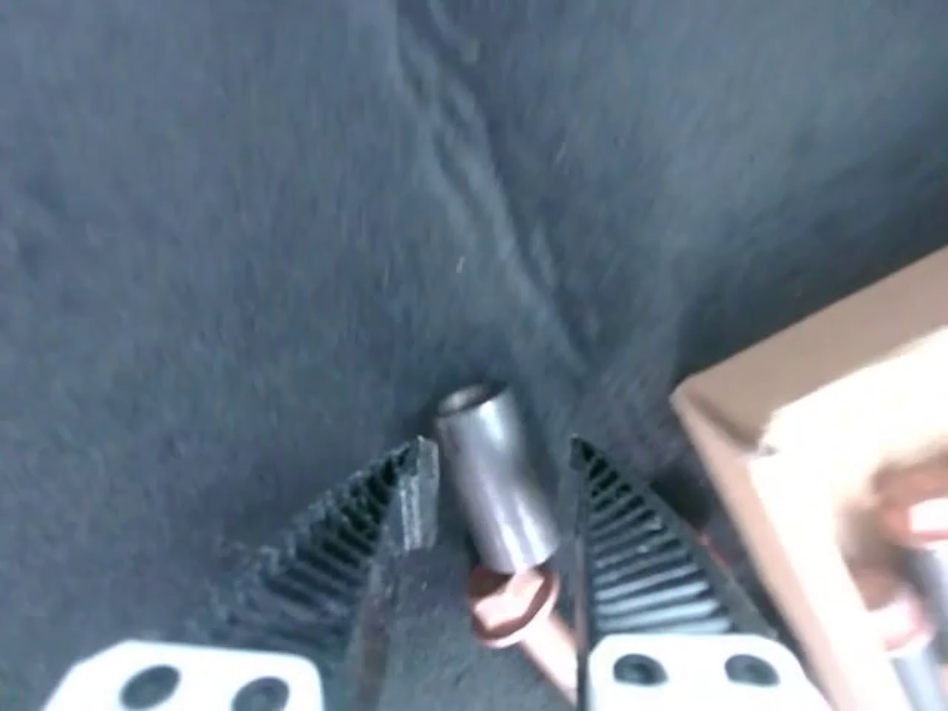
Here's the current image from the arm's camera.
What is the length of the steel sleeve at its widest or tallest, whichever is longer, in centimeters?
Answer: ~3.9 cm
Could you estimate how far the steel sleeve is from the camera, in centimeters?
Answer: ~13.1 cm
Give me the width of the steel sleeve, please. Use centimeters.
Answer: ~1.6 cm
